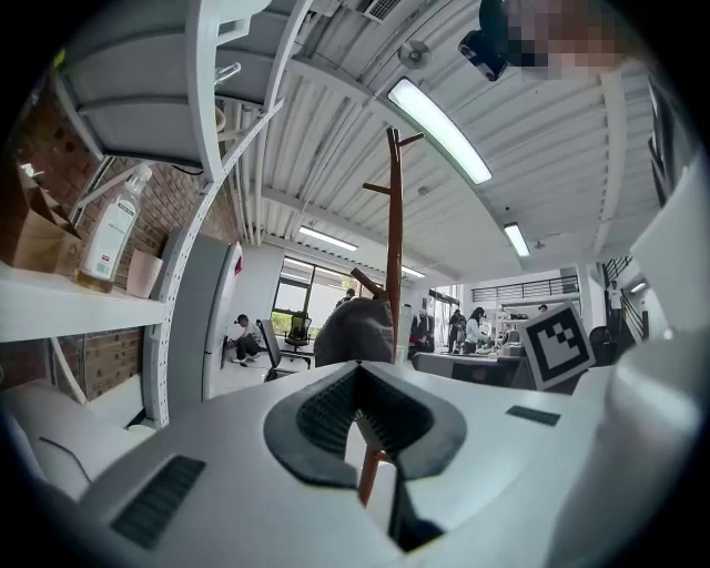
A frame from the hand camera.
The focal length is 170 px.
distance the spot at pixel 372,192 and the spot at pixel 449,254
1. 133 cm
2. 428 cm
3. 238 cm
3.
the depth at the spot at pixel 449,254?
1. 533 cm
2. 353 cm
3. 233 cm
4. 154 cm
2.
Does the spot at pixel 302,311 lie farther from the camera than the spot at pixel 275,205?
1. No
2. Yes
2.
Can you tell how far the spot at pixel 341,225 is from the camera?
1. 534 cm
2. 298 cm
2.
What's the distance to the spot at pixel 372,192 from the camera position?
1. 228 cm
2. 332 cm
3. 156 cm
1.
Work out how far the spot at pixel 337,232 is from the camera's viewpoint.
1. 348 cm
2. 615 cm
1.
